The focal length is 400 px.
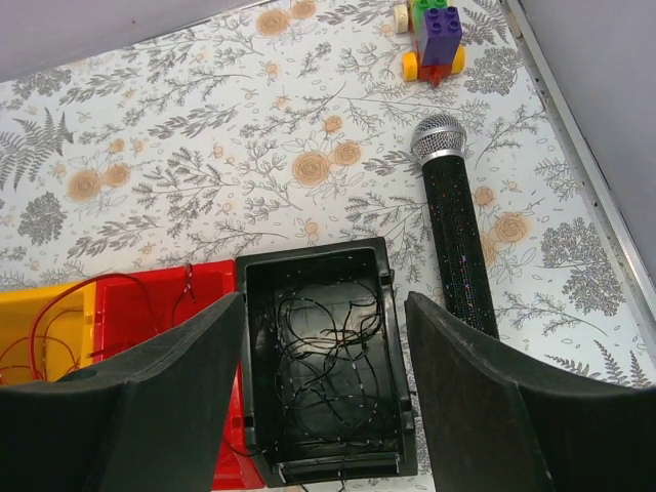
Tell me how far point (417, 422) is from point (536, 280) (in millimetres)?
165

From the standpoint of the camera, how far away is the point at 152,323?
38.4 centimetres

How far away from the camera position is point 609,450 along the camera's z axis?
0.155 feet

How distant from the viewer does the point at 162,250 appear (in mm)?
420

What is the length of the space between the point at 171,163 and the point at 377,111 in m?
0.23

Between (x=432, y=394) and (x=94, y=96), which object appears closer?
(x=432, y=394)

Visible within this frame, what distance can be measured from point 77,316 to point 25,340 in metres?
0.05

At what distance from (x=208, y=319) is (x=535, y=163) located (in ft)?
1.24

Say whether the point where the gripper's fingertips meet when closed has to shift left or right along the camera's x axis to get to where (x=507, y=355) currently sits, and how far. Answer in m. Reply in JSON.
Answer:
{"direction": "right", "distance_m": 0.041}

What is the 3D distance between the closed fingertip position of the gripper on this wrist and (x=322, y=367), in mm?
232

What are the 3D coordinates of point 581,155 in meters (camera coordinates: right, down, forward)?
(0.257, -0.097, 0.404)

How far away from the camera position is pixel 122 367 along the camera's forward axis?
78 millimetres

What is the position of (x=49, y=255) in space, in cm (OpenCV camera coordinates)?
(-30.5, 0.6, 43.7)

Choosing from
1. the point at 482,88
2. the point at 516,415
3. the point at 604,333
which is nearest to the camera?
the point at 516,415

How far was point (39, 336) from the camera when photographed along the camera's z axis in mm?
398

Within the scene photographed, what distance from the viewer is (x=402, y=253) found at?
1.261 feet

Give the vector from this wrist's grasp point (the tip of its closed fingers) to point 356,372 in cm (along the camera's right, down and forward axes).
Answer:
(2.6, 9.0, 21.0)

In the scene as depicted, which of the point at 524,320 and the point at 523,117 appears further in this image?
the point at 523,117

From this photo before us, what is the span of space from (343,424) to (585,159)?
0.35 m

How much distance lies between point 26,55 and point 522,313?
25.57 inches

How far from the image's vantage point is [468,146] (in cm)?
40.4

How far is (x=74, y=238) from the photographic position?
0.44 m

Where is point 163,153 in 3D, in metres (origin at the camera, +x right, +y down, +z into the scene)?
(-0.186, -0.110, 0.452)

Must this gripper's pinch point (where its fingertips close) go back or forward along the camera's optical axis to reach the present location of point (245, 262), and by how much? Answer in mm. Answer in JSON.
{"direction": "forward", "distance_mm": 170}

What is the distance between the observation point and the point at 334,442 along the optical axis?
1.077 ft

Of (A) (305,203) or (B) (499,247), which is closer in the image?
(B) (499,247)

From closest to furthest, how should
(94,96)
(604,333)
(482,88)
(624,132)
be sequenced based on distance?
(604,333) < (624,132) < (482,88) < (94,96)
